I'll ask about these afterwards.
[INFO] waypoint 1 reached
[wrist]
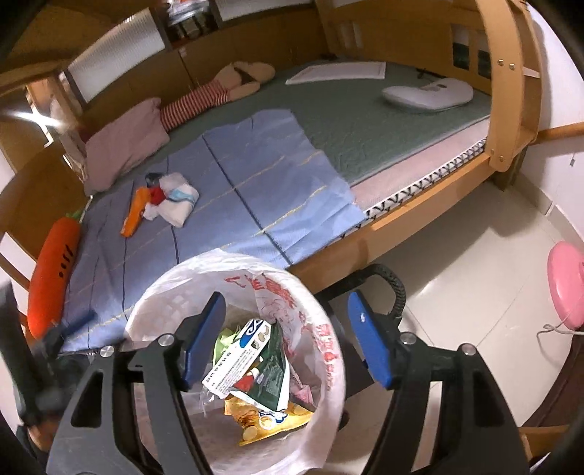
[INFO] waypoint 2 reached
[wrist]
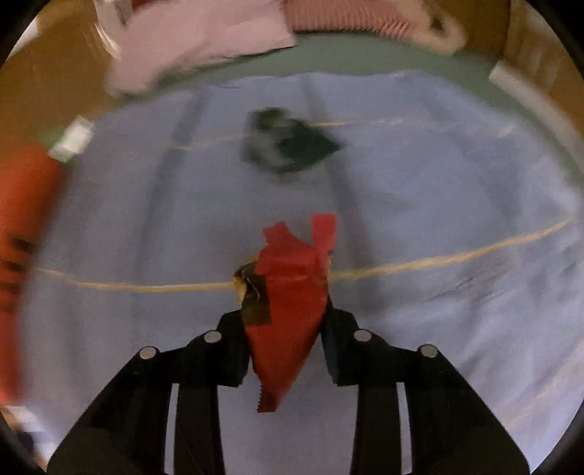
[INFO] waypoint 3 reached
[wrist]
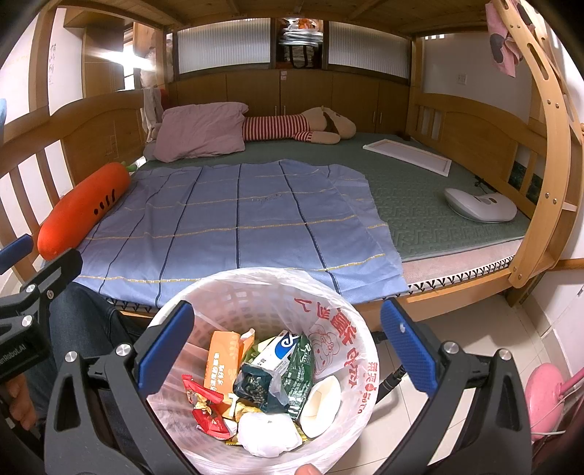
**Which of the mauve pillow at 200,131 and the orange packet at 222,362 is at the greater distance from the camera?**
The mauve pillow

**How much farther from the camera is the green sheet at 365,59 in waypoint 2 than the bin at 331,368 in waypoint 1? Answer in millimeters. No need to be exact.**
136 millimeters

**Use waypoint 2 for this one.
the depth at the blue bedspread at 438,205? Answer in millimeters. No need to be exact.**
143 millimeters

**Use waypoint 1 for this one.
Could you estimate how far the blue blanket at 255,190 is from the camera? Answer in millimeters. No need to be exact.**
440 millimeters

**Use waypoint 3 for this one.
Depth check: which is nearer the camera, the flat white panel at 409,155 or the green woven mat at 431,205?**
The green woven mat

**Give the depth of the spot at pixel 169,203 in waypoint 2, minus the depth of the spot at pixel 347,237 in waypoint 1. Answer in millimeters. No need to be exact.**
-167 millimeters

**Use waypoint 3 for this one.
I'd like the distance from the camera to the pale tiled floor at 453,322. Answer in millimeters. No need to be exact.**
656 millimeters

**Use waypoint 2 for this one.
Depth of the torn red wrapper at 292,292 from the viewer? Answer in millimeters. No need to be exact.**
94 millimeters

